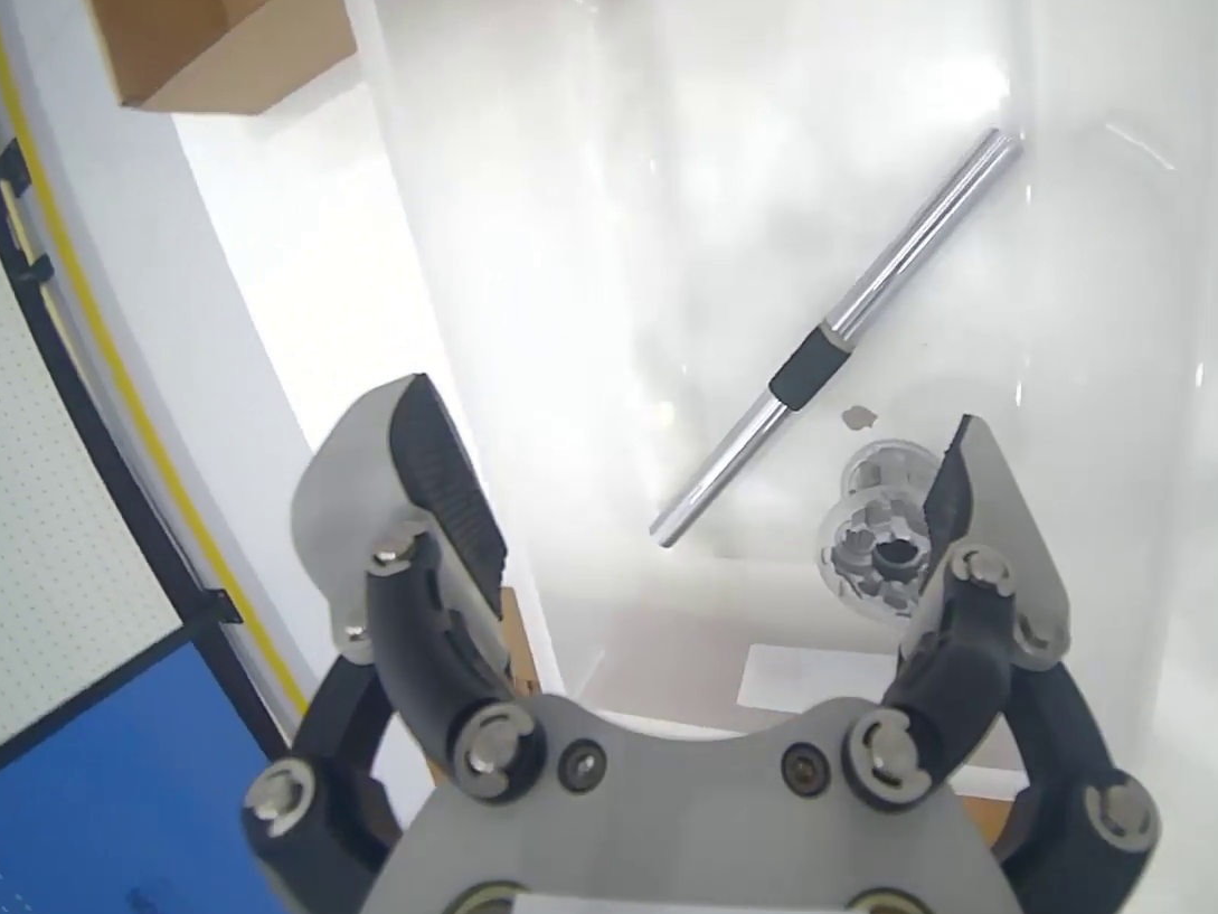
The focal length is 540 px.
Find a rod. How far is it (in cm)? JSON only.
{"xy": [846, 328], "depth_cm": 19.8}
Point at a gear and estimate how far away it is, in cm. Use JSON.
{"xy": [881, 554], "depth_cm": 18.8}
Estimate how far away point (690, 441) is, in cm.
25.1
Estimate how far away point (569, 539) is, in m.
0.23
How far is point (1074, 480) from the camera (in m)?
0.21
